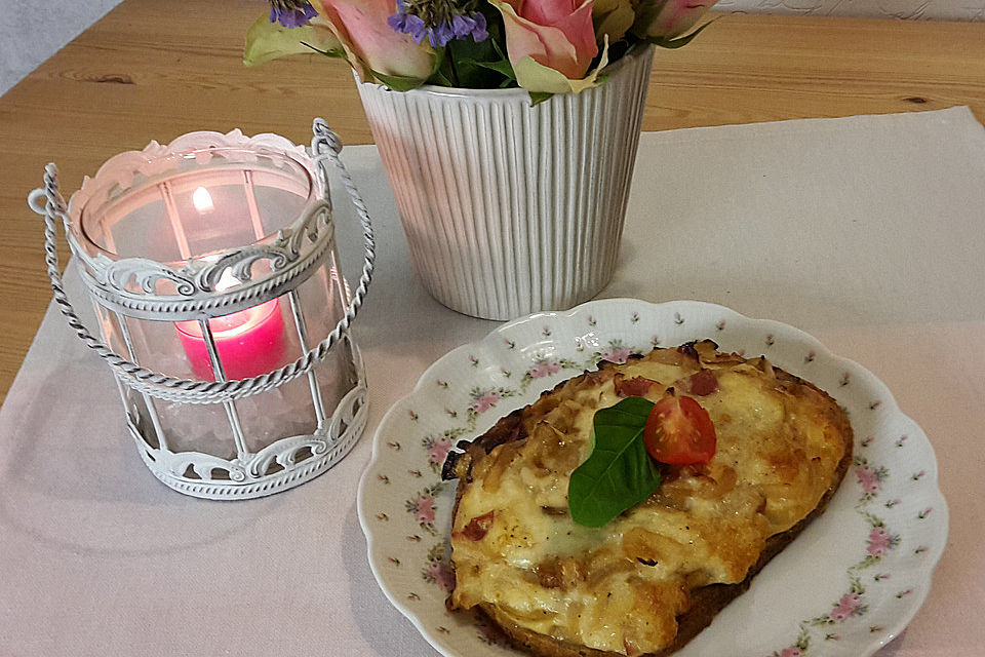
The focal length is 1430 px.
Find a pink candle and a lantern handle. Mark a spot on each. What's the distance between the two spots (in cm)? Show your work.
Pink candle: pixel (237, 342), depth ≈ 57.4 cm
Lantern handle: pixel (191, 386), depth ≈ 55.9 cm
Gap in the image plane ≈ 2.3 cm
Depth gap = 57.4 - 55.9 = 1.5 cm
Straight-line distance = √(gap in the image plane² + depth gap²) = √(2.3² + 1.5²) = 2.7 cm
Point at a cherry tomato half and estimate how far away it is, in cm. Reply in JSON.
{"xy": [679, 432], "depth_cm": 52.2}
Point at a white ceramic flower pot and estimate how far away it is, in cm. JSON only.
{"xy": [512, 186], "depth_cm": 61.5}
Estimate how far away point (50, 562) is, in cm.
57.7
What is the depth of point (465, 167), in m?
0.608
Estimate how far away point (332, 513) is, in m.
0.590
